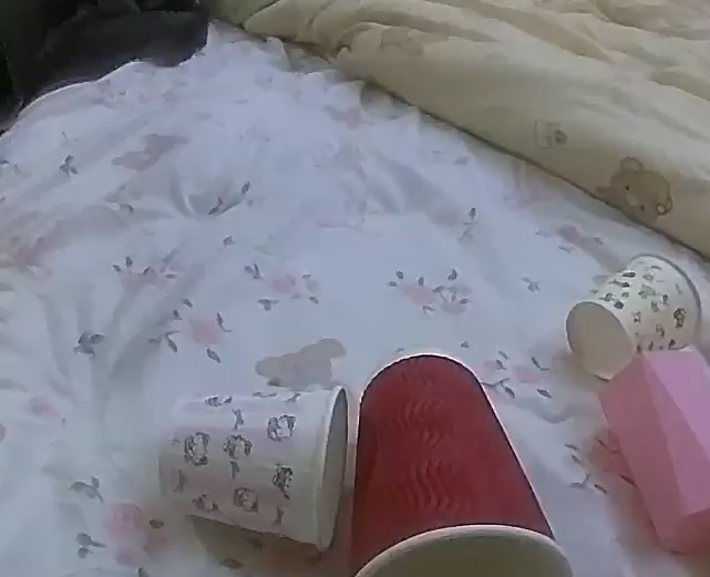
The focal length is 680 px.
Q1. From this vantage point, how far off is the red cup located at (x=443, y=507)? Give it in metres. Tell me briefly.
A1. The depth is 0.221 m.

Q2. How much distance separates the camera from point (x=486, y=306)? Give it in metres. Tell me briefly.
A2. That's 0.449 m.

Q3. Tell me how far into the scene point (x=209, y=413) sits, measured from the camera. Give it in metres. Tell me briefly.
A3. Estimated at 0.274 m.

Q4. Point (x=618, y=175) is further than point (x=644, y=403) by how much? Give it in metres. Tell me briefly.
A4. I'd say 0.217 m.

Q5. Is the gap between the camera and point (x=678, y=390) smaller than 0.57 m?
A5. Yes

Q6. quick check: point (x=486, y=564) or point (x=628, y=98) closer to cam? Tell me briefly.
A6. Looks like point (x=486, y=564).

